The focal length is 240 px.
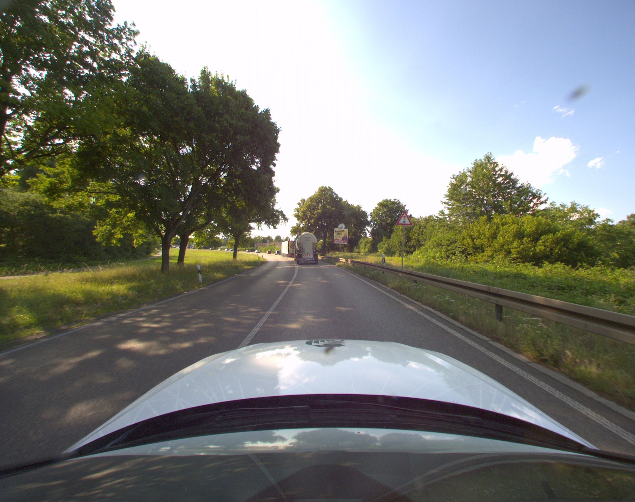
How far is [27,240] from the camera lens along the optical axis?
2473 centimetres

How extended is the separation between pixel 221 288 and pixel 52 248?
29849mm

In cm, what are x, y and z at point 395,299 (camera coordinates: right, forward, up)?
(228, 742, -153)

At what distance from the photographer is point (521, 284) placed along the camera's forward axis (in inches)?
358

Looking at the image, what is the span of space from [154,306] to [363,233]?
223 ft

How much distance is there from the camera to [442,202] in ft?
71.5

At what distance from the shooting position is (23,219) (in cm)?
2357

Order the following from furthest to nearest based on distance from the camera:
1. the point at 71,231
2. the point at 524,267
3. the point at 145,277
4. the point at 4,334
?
the point at 71,231 > the point at 145,277 > the point at 524,267 > the point at 4,334

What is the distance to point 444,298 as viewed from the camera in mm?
5990

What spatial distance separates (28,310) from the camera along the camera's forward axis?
623 centimetres

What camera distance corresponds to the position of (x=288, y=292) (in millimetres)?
9029

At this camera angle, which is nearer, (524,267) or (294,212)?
(524,267)

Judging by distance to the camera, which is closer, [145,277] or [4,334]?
[4,334]

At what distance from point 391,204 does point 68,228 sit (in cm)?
6463

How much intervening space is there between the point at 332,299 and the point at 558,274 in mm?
9635

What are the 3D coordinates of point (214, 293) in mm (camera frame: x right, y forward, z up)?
(-4171, 9214, -1691)

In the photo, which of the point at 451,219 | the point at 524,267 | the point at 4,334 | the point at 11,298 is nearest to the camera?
the point at 4,334

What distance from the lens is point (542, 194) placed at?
1794 cm

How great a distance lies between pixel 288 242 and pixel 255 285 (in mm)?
44930

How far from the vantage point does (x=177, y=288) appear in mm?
10410

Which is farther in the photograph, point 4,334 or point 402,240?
point 402,240

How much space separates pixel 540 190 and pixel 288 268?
68.2 feet

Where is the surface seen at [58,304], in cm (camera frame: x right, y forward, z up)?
(-777, 701, -161)
